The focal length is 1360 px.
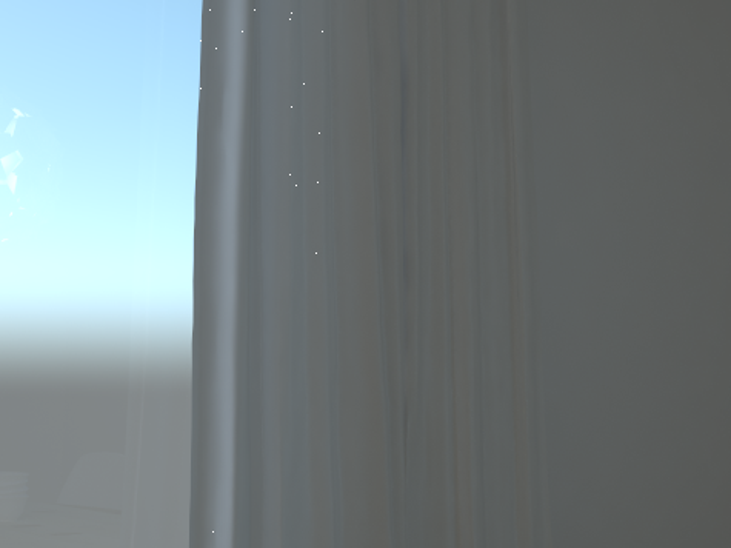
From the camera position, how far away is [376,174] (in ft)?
8.17

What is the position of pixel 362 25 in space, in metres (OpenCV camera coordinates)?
(-0.01, -0.46, 2.49)

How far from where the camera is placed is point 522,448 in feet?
8.69

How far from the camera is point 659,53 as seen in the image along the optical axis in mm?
3065

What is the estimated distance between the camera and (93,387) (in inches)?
92.5

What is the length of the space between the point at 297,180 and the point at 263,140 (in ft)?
0.34

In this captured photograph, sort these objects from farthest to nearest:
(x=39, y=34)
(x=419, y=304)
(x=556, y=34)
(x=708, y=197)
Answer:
1. (x=708, y=197)
2. (x=556, y=34)
3. (x=419, y=304)
4. (x=39, y=34)

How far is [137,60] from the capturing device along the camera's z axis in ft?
8.00

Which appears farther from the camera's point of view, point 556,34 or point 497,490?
point 556,34

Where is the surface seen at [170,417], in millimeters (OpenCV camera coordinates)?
(-342, 252, 2426)

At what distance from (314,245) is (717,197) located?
118cm

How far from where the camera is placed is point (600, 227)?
2921 mm

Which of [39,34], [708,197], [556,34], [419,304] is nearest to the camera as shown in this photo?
[39,34]

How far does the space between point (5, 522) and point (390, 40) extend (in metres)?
1.08

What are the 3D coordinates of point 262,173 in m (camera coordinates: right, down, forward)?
(-0.18, -0.18, 2.41)

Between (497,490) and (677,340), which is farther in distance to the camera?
(677,340)

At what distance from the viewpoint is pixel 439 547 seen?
251cm

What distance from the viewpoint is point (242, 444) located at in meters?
2.29

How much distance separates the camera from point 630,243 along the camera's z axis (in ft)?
9.73

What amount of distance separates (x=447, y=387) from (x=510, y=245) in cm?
33

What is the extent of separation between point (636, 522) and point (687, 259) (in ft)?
1.98

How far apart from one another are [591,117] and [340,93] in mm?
709
